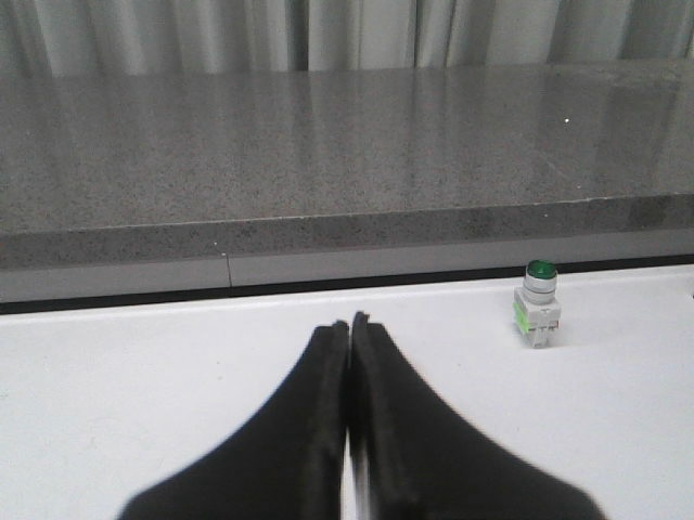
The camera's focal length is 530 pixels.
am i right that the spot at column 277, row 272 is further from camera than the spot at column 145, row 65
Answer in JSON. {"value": false}
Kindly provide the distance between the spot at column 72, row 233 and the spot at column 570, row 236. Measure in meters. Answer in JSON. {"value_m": 0.506}
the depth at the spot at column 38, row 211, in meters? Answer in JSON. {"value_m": 0.538}
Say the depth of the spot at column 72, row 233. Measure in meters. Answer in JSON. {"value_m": 0.505}
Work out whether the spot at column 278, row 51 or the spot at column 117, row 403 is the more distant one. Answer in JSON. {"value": "spot at column 278, row 51"}
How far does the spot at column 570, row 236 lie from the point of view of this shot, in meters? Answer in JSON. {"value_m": 0.579}
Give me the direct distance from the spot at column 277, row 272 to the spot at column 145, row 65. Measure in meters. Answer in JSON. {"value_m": 0.712}
